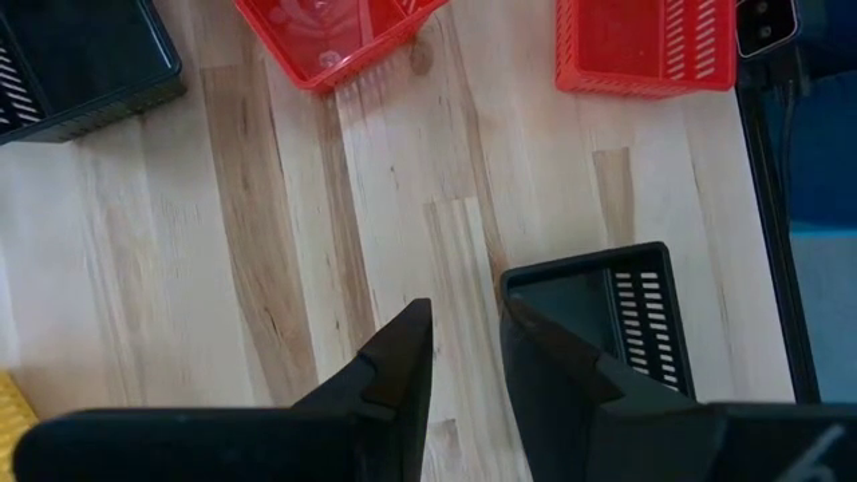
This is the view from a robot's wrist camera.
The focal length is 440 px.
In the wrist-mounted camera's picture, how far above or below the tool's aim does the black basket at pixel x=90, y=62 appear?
7.2 cm up
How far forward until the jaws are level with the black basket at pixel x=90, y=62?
approx. 20.9 cm
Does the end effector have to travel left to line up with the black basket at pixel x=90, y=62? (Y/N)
Y
